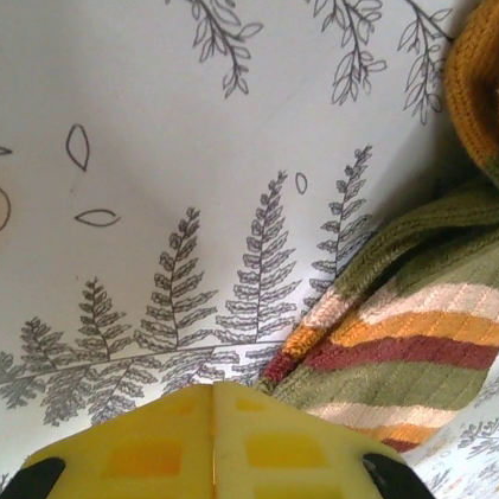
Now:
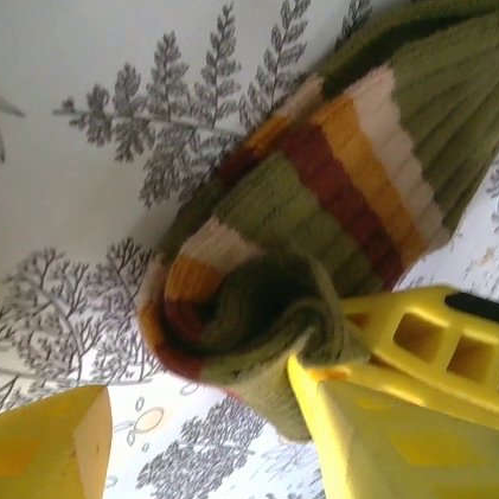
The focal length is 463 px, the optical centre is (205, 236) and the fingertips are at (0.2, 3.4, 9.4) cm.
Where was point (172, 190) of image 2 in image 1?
[79, 409]
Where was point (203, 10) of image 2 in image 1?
[63, 293]
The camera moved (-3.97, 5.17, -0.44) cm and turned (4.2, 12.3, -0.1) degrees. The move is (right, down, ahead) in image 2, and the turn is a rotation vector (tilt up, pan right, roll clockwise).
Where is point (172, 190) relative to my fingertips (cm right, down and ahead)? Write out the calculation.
Match in image 1: (79, 409)
Lens distortion: small
With the camera's turn undone = (79, 409) rotated by (-4.2, -12.3, 0.1) degrees = (-43, 466)
Shift in y = 466 − 190 = 276 px
Pixels from centre = 466 − 236 = 230 px
Depth = (focal length × move down − pixels from centre × move ahead) / shift = (463 × 5.17 − 230 × (-0.44)) / 276 = (2393.71 − (-101.2)) / 276 = 2494.91 / 276 = 9.0 cm
Right of the camera = (x − centre x) × depth / focal length = (172 − 205) × 9.0 / 463 = -0.6 cm
Down from the camera = (y − centre y) × depth / focal length = (190 − 236) × 9.0 / 463 = -0.9 cm
Offset = (right, down, depth) − fingertips = (-0.6, -0.9, 9.0) − (0.2, 3.4, 9.4) = (-0.8, -4.3, -0.4) cm
Between the fingers? no
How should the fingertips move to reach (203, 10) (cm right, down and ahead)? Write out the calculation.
Match in image 1: (63, 293)
Lens distortion: small
With the camera's turn undone = (63, 293) rotated by (-4.2, -12.3, 0.1) degrees = (-58, 335)
Shift in y = 335 − 10 = 325 px
Pixels from centre = 335 − 236 = 99 px
Depth = (focal length × move down − pixels from centre × move ahead) / shift = (463 × 5.17 − 99 × (-0.44)) / 325 = (2393.71 − (-43.56)) / 325 = 2437.27 / 325 = 7.5 cm
Right of the camera = (x − centre x) × depth / focal length = (203 − 205) × 7.5 / 463 = 0.0 cm
Down from the camera = (y − centre y) × depth / focal length = (10 − 236) × 7.5 / 463 = -3.7 cm
Offset = (right, down, depth) − fingertips = (0.0, -3.7, 7.5) − (0.2, 3.4, 9.4) = (-0.2, -7.1, -1.9) cm
Between the fingers? no
